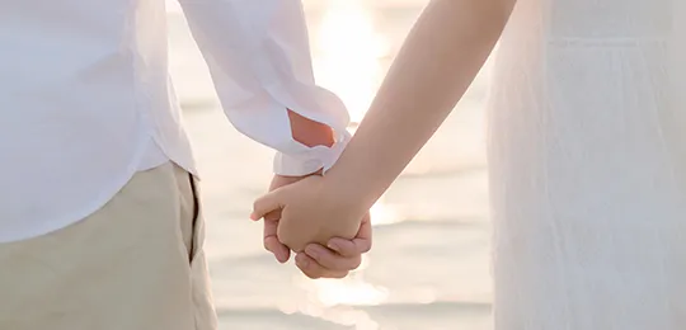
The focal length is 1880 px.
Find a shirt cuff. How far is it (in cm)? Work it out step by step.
Location: (310, 159)
Edge pixels: (275, 171), (349, 140)
Span in the image = √((349 − 275)² + (171 − 140)²) = 80 px
Physical span ≈ 8.3 cm
Distance from the camera = focal length × physical span / span in the image = 1880 × 8.3 / 80 = 195.1 cm
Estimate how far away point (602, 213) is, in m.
1.737
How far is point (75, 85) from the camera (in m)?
1.672
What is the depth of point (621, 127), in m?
1.727
